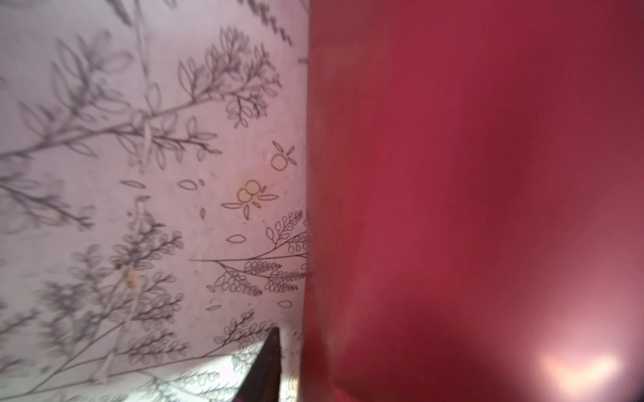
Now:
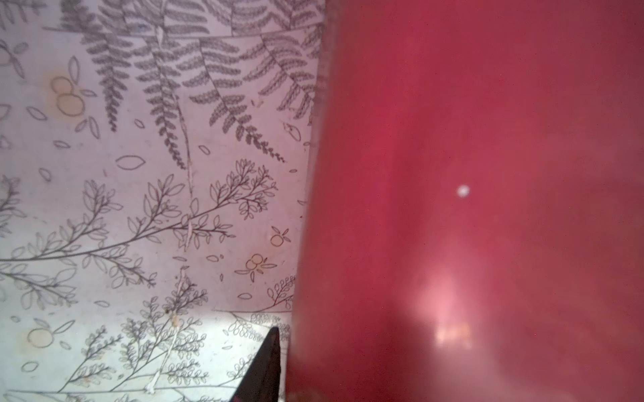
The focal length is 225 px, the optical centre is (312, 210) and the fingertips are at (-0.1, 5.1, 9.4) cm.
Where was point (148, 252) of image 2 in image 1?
[73, 172]
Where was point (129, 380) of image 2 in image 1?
[62, 372]
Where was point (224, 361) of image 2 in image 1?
[210, 325]
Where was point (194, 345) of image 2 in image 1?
[166, 310]
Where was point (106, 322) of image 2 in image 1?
[5, 291]
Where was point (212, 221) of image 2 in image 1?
[184, 126]
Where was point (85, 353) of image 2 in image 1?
out of view
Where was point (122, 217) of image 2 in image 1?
[8, 103]
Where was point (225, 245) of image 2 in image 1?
[207, 165]
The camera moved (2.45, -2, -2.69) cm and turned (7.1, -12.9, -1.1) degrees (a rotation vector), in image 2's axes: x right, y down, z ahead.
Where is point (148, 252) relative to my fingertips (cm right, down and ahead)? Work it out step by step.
In image 1: (73, 172)
Lens distortion: small
Without the rotation = (73, 172) rotated by (-7.1, 12.9, 1.1) degrees = (164, 201)
Parallax in y = 201 - 252 = -51 px
Pixels from centre = 201 - 210 = -9 px
Depth = (focal length × move down - pixels from centre × move ahead) / parallax = (225 × (-2) - (-9) × (-2.69)) / (-51) = (-450 - 24.21) / (-51) = -474.21 / (-51) = 9.3 cm
Right of the camera = (x - centre x) × depth / focal length = (148 - 312) × 9.3 / 225 = -6.8 cm
Down from the camera = (y - centre y) × depth / focal length = (252 - 210) × 9.3 / 225 = 1.7 cm
From the fingertips = (right, down, depth) - fingertips = (-6.8, 1.7, 9.3) - (-0.1, 5.1, 9.4) = (-6.7, -3.4, -0.1) cm
Between the fingers? no
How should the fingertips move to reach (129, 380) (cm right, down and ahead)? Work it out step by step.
In image 1: (62, 372)
Lens distortion: small
Without the rotation = (62, 372) rotated by (-7.1, 12.9, 1.1) degrees = (136, 376)
Parallax in x = 136 - 129 = 7 px, too small to triangulate
Depth ≈ 10.8 cm
Right of the camera ≈ -8.8 cm
Down from the camera ≈ 7.6 cm
From the fingertips = (right, down, depth) - fingertips = (-8.8, 7.6, 10.8) - (-0.1, 5.1, 9.4) = (-8.7, 2.5, 1.4) cm
Between the fingers? no
